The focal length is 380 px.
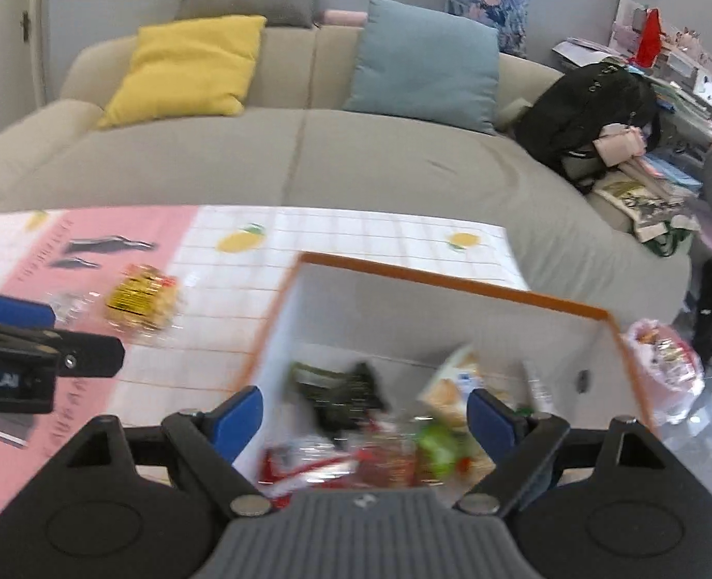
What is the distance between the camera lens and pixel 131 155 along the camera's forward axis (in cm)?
73.1

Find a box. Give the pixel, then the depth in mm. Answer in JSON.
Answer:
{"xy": [440, 283], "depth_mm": 321}

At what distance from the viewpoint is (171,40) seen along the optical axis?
0.907 metres

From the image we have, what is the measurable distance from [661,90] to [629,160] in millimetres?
302

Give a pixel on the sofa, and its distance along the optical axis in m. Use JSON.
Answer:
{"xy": [372, 159], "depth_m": 0.777}

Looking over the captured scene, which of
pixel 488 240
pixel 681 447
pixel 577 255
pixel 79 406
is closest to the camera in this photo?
pixel 79 406

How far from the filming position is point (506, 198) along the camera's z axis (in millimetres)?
718

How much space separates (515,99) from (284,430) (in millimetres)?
1165

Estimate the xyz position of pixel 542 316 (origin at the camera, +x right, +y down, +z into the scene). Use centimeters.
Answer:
(16.9, 2.3, 32.4)

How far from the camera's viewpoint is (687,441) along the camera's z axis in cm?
86.4

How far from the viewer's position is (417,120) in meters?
1.032

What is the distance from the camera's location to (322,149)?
2.670ft

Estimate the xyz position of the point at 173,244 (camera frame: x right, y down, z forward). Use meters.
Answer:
(-0.262, -0.066, 0.512)

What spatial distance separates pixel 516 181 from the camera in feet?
2.541

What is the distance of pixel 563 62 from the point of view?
118.8 cm

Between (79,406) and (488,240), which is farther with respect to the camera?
(488,240)

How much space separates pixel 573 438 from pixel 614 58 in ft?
4.873

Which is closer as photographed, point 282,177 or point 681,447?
point 282,177

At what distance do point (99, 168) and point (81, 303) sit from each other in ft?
1.544
